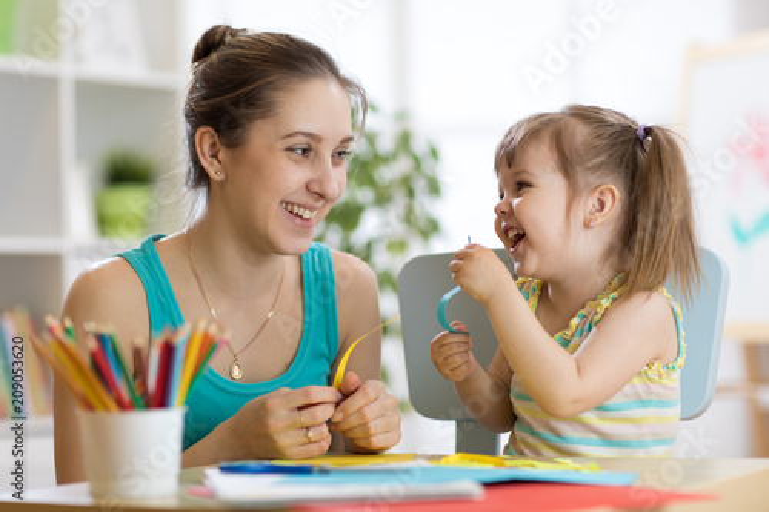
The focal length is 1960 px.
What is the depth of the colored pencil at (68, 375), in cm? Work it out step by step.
Edge pixels: (36, 335), (96, 410)
Physical size parallel to the image plane ≈ 8.2 cm
Size in the image = √((96 - 36)² + (410 - 335)²) = 96 px
Distance = focal length · physical size / size in the image = 1960 · 8.2 / 96 = 167.4 cm
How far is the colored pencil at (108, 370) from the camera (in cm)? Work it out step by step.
Edge pixels: (89, 337), (127, 409)
Physical size parallel to the image plane ≈ 6.9 cm
Size in the image = √((127 - 89)² + (409 - 337)²) = 81 px
Distance = focal length · physical size / size in the image = 1960 · 6.9 / 81 = 167.0 cm
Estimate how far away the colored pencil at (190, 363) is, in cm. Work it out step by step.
Edge pixels: (199, 321), (180, 406)
Physical size parallel to the image plane ≈ 7.5 cm
Size in the image = √((199 - 180)² + (406 - 321)²) = 87 px
Distance = focal length · physical size / size in the image = 1960 · 7.5 / 87 = 169.0 cm
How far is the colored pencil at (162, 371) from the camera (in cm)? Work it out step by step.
Edge pixels: (167, 334), (157, 408)
Physical size parallel to the image plane ≈ 6.3 cm
Size in the image = √((167 - 157)² + (408 - 334)²) = 75 px
Distance = focal length · physical size / size in the image = 1960 · 6.3 / 75 = 164.6 cm
